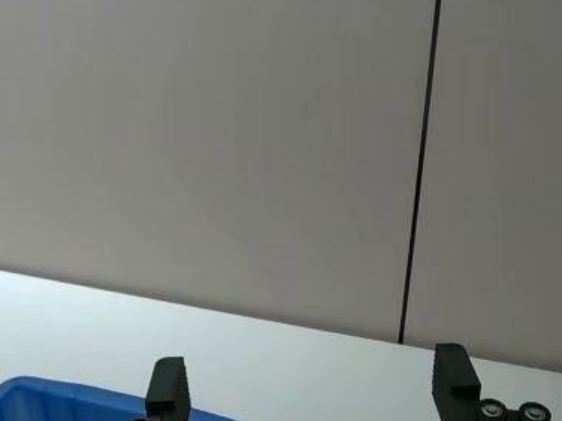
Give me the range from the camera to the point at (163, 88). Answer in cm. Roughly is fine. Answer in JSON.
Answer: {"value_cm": 55}
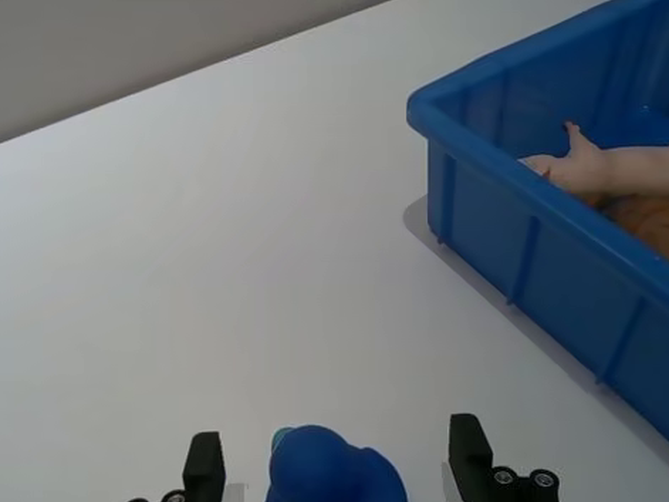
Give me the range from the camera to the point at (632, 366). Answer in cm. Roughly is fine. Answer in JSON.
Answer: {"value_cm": 20}
